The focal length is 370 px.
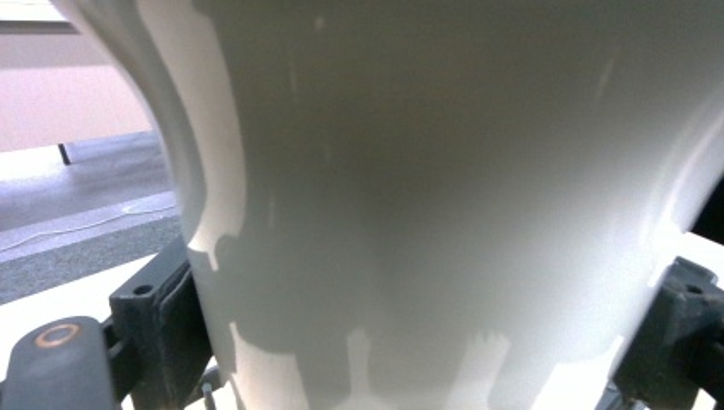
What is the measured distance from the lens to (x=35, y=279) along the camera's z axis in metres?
1.176

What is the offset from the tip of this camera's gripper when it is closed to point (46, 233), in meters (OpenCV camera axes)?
(-1.155, 0.094, 1.222)

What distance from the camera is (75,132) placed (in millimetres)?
1212

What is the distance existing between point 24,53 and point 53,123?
0.209 metres

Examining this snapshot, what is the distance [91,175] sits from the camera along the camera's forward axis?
1.692 m

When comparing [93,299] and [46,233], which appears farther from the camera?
[46,233]

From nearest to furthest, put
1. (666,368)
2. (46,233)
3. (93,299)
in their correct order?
(666,368)
(93,299)
(46,233)

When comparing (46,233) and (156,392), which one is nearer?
(156,392)

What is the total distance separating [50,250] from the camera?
4.167 feet

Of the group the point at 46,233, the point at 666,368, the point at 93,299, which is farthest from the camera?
the point at 46,233

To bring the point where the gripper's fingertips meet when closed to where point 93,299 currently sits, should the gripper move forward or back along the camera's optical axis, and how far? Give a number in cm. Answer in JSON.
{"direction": "forward", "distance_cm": 15.7}

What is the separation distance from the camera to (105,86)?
1.205m

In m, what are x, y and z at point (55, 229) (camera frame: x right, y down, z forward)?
(-1.133, 0.090, 1.357)

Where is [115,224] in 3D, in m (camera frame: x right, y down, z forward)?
(-0.954, 0.074, 1.422)

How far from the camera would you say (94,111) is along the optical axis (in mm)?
1221

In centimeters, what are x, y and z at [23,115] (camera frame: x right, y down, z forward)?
(-101.7, -27.0, 110.4)

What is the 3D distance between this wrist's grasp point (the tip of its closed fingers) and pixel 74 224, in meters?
1.691

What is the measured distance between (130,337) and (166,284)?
0.010 m

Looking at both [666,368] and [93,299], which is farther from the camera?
[93,299]

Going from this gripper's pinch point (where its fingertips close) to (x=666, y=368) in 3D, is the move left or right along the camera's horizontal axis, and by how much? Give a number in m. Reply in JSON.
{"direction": "right", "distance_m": 0.043}

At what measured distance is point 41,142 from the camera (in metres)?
1.165

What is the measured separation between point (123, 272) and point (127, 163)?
1.820 meters

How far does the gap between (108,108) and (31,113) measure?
0.199 metres

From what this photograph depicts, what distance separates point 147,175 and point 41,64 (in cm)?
72.4

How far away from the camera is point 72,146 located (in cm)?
191.1

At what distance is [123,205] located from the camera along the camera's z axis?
152.0 cm
